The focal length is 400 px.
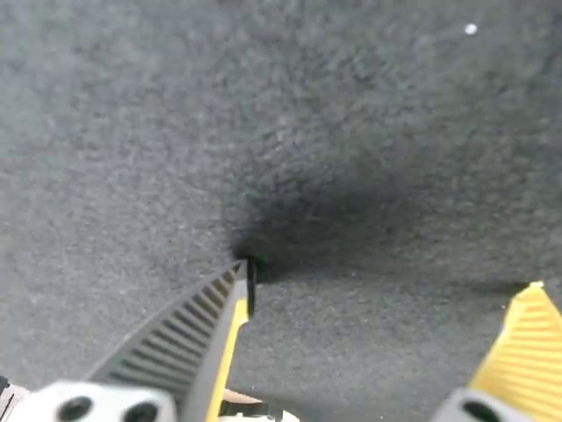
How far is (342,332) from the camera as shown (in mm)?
151

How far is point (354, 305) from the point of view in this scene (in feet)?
0.432

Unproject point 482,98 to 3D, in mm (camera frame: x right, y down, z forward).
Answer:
(35, -18, 67)

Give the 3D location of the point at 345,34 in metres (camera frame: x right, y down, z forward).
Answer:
(0.012, -0.027, 0.062)

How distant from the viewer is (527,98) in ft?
0.216

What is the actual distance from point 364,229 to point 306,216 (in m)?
0.015

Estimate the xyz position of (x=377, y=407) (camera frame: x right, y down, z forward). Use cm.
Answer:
(5.8, 11.1, 22.0)

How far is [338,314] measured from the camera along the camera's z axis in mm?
139

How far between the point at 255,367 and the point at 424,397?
0.083m

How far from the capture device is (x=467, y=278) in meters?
0.109

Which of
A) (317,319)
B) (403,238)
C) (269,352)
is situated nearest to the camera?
(403,238)

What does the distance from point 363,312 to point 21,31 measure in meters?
0.119

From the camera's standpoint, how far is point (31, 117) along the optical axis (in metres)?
0.088

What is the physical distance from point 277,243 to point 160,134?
44mm

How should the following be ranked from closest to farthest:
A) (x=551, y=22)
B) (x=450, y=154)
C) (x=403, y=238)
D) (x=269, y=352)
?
(x=551, y=22)
(x=450, y=154)
(x=403, y=238)
(x=269, y=352)

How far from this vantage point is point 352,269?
11.5 cm

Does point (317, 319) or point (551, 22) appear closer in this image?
point (551, 22)

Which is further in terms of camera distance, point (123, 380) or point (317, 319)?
point (317, 319)

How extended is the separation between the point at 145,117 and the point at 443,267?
84 millimetres

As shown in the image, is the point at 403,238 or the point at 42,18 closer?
the point at 42,18

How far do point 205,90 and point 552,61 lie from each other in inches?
2.24

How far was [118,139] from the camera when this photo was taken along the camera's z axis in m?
0.089

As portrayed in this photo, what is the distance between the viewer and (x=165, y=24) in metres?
0.066
